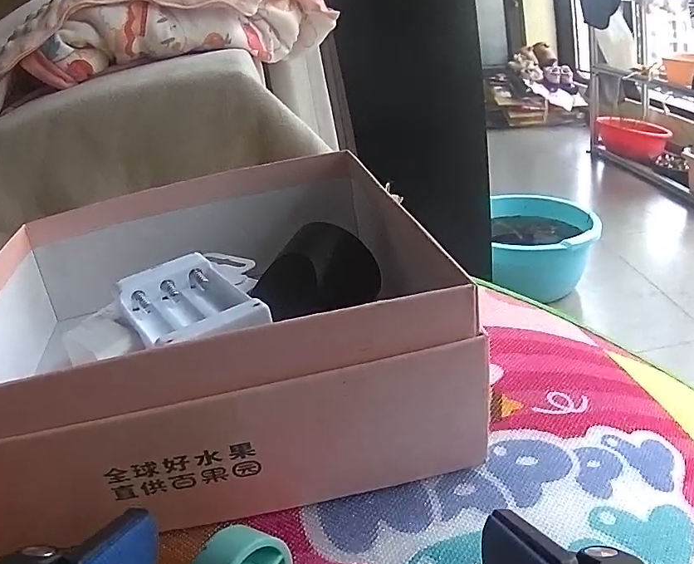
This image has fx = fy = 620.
Prompt: In terms of distance from the camera, does pixel [139, 416] exceed pixel [154, 140]? (Y/N)
Response: N.

Prompt: Is pixel [232, 380] farther from the camera than pixel [593, 10], or is it the other way around? Reply in plain English.
Response: I'd go with pixel [593, 10].

Prompt: Checking: how far is pixel [338, 461] from pixel [154, 140]? Reply in plain English.
Response: Roughly 14.0 inches in a straight line.

Prompt: Looking at this photo, what's the depth of pixel [338, 461]? Reply in plain English.
Response: It's about 7.4 inches away.

